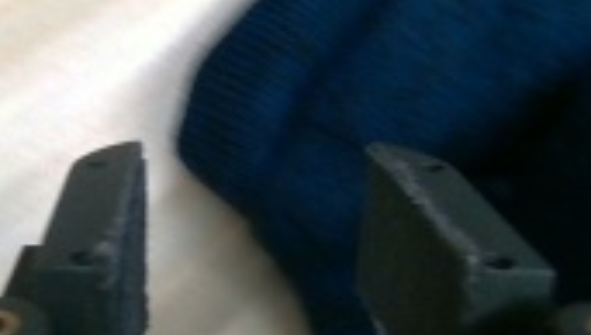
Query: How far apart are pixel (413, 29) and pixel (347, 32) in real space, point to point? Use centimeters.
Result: 1.4
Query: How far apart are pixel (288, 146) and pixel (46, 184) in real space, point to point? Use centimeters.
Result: 4.8
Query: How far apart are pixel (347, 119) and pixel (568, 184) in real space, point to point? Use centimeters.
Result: 4.1
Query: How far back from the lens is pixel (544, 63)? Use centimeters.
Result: 15.8
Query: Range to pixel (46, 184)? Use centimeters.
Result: 14.1
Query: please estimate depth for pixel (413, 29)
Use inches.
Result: 6.2
